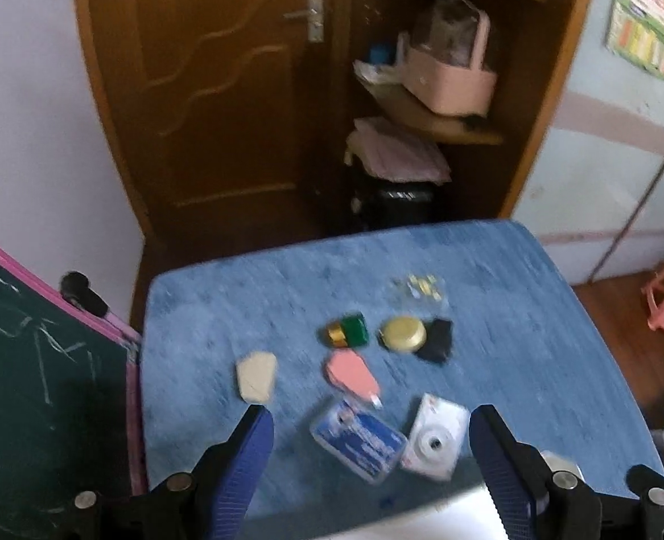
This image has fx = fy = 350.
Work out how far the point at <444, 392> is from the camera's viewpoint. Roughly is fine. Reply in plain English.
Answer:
38 cm from the camera.
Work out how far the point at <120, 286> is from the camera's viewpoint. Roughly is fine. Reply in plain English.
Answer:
115 cm from the camera.
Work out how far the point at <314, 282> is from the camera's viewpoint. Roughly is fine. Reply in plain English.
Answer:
49 cm from the camera.
